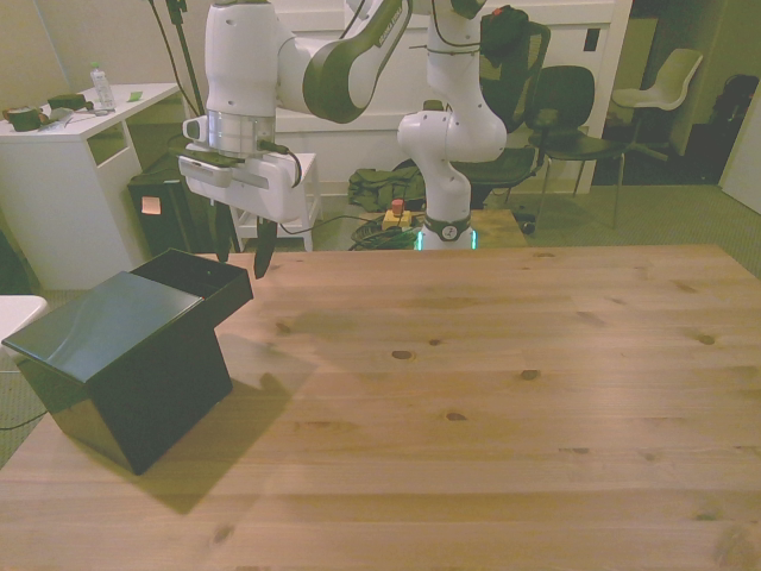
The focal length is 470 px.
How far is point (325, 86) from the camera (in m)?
0.568
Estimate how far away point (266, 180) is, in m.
0.593
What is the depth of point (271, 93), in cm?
58.8
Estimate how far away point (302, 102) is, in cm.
60.9
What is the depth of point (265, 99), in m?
0.579
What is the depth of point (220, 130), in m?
0.574
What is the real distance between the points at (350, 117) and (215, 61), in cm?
17.1
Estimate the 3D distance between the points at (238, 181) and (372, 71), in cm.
22.5
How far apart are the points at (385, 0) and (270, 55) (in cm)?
18.8
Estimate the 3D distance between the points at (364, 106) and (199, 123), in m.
0.215
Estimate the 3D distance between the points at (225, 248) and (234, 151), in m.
0.175
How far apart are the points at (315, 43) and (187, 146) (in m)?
0.224
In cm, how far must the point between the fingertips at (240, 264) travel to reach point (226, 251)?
4.1
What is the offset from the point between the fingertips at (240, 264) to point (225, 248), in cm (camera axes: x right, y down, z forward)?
-2.9, -2.6, 1.7
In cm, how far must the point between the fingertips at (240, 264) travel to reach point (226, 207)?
8.6
